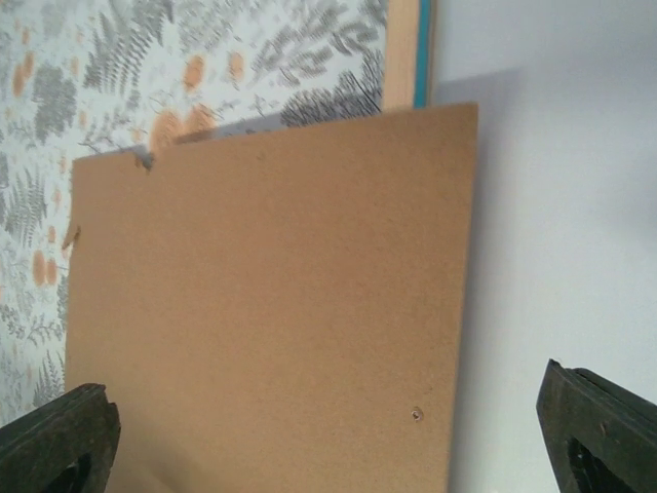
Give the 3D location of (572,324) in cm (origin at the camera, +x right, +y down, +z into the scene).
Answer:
(8.3, 2.7, 15.2)

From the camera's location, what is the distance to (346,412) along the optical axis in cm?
19.7

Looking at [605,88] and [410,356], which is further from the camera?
[410,356]

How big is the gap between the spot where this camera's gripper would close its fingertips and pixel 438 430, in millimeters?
89

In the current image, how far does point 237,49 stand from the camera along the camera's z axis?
0.263 meters

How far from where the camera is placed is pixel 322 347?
8.06 inches

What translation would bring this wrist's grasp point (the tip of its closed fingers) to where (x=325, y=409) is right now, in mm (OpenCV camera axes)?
(-1, 41, 110)

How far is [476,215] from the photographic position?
0.173 meters

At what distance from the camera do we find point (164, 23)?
315mm

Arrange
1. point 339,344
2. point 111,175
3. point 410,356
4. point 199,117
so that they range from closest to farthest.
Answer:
1. point 410,356
2. point 339,344
3. point 199,117
4. point 111,175

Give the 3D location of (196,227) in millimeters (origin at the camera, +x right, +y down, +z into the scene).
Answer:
(-82, -12, 272)

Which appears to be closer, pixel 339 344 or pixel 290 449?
pixel 339 344

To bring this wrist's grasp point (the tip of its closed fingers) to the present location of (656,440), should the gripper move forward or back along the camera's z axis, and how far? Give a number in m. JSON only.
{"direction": "back", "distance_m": 0.031}

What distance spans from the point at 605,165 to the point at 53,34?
1.736 feet

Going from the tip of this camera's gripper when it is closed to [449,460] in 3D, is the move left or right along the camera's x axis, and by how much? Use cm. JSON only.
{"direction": "right", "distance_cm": 4.6}

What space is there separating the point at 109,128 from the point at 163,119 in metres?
0.089

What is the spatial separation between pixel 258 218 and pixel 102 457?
0.509 feet

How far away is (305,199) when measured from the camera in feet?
0.682

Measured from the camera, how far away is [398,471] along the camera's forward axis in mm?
178

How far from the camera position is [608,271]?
14.5 cm

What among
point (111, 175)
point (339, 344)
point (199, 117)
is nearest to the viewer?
point (339, 344)

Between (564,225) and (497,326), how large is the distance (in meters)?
0.044

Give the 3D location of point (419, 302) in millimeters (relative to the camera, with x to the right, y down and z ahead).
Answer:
(35, 22, 170)

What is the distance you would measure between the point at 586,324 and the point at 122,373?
1.076 feet

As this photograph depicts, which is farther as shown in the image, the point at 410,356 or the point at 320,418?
the point at 320,418

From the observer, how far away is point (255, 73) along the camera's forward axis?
254 mm
